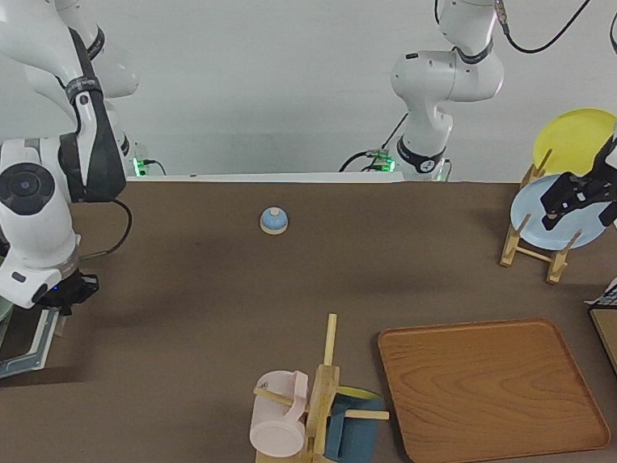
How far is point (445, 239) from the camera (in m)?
1.145
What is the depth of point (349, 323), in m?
1.012
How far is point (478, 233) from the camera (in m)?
1.155
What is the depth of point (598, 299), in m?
1.036
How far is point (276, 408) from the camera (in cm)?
69.4
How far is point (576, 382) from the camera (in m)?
0.944
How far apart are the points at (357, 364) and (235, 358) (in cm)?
23.7
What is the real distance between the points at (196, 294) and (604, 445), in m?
0.802
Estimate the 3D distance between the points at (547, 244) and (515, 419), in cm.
43.0
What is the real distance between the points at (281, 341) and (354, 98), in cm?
113.2
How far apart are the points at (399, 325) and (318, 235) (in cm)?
28.3
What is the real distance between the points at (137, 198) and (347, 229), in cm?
50.9
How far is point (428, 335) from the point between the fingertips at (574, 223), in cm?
33.8
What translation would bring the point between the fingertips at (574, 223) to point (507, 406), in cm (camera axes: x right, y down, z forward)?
-2.5, 31.7, 15.6
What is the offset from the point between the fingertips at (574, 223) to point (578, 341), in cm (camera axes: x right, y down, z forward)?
16.3, 21.0, 24.6
